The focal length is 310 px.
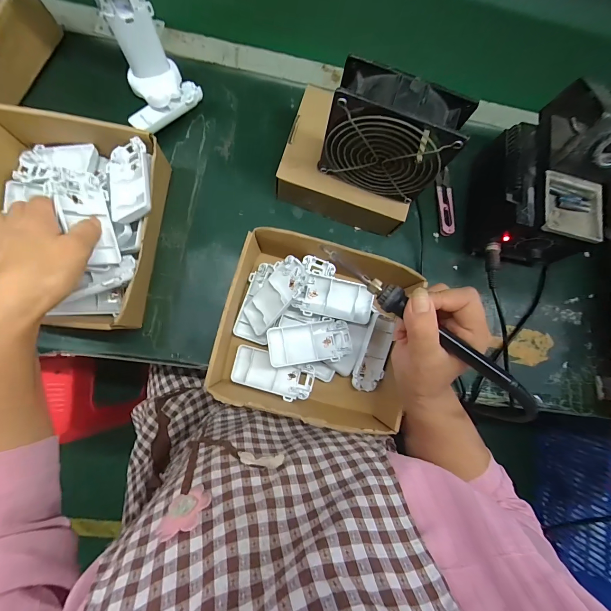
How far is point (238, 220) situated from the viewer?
1.326 feet

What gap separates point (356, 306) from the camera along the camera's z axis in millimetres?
368

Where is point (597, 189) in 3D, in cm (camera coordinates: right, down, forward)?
(33.7, -13.3, 36.1)

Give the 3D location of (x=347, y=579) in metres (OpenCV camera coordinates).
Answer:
(0.026, 0.167, 0.190)

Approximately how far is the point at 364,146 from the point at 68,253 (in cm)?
28.3

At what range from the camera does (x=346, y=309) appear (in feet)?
1.213

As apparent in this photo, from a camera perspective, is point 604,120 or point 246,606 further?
point 604,120

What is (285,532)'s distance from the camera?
22.7 centimetres

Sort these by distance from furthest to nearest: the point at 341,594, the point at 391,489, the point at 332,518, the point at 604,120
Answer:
1. the point at 604,120
2. the point at 391,489
3. the point at 332,518
4. the point at 341,594

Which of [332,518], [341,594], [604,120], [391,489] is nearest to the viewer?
[341,594]

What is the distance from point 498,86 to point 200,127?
0.455 m

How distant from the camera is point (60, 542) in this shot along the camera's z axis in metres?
0.262

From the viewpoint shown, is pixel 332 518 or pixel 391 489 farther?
pixel 391 489

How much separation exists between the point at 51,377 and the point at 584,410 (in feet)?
2.911

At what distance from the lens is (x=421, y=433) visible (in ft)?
1.077

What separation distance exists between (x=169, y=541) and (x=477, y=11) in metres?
0.763

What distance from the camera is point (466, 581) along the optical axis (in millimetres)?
208

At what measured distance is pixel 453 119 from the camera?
27.5 cm

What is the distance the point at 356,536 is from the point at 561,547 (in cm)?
129.2

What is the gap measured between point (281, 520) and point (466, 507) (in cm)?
14.0

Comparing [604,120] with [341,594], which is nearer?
[341,594]

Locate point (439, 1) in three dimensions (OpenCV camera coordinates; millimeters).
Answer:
(218, -495, 509)

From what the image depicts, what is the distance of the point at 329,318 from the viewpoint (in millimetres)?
369
